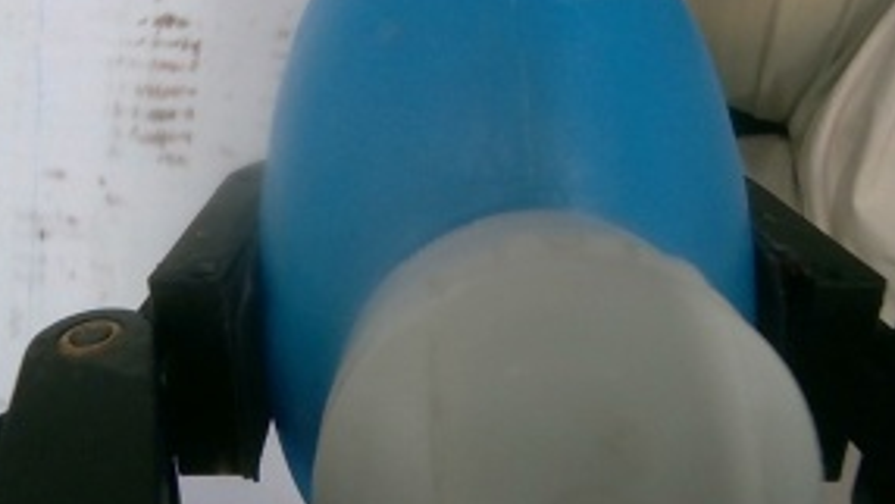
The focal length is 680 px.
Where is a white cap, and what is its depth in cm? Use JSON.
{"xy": [564, 399], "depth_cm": 5.3}
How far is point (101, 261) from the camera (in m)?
0.34
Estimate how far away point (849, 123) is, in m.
0.41
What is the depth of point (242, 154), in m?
0.33
